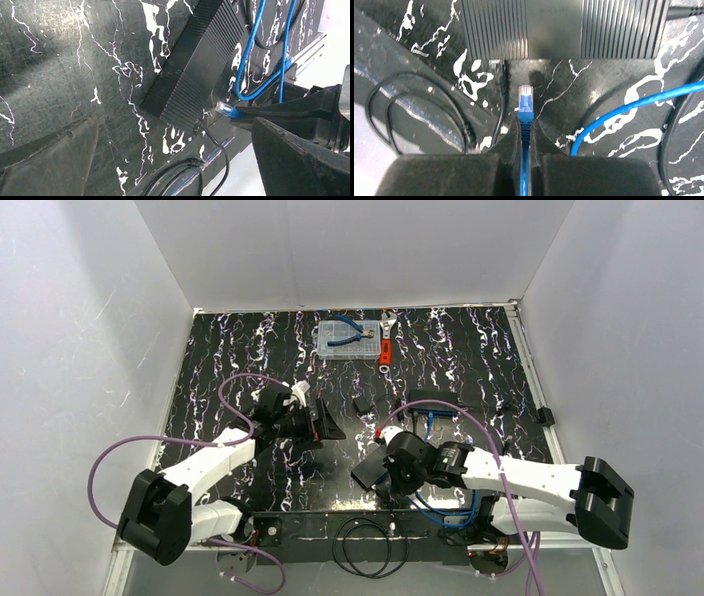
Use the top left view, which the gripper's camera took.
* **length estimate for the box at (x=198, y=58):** 13.7 cm
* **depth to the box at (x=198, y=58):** 26.3 cm
